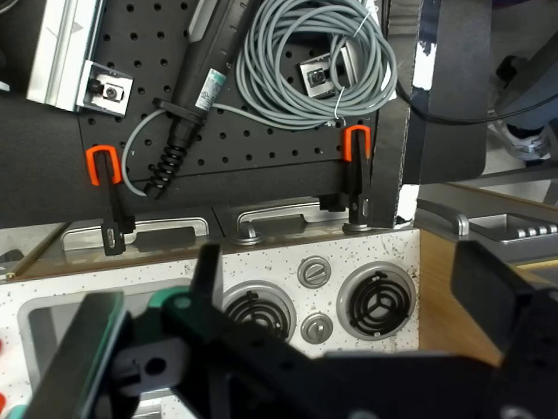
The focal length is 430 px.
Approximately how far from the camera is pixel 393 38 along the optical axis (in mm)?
617

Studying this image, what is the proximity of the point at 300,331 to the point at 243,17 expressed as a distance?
45.3 centimetres

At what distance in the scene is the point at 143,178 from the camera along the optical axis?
22.53 inches

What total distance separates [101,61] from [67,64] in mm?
45

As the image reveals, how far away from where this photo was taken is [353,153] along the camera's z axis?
2.085ft

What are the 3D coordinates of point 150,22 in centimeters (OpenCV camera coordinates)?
(-16.0, -23.2, 52.7)

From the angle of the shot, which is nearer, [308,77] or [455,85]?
[308,77]

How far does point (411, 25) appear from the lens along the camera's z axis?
0.617 metres

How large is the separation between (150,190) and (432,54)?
456 millimetres

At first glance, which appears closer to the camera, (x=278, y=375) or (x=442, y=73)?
(x=278, y=375)

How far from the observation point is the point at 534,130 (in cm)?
138.7

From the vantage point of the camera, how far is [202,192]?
0.605 metres

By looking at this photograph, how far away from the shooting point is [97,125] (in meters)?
0.540

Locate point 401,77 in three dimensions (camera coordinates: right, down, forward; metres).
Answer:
(0.181, -0.194, 0.635)

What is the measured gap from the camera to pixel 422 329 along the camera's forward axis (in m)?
0.701

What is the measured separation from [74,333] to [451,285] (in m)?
0.133

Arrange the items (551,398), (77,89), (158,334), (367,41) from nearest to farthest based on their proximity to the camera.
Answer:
(551,398), (158,334), (77,89), (367,41)

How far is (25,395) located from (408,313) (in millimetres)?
591

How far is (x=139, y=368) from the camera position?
0.364ft

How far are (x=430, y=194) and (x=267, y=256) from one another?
0.366m

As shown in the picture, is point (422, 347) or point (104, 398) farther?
point (422, 347)

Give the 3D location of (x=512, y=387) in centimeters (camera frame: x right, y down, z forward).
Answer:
(4.2, 3.2, 7.7)

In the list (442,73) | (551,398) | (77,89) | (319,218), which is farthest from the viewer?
(319,218)
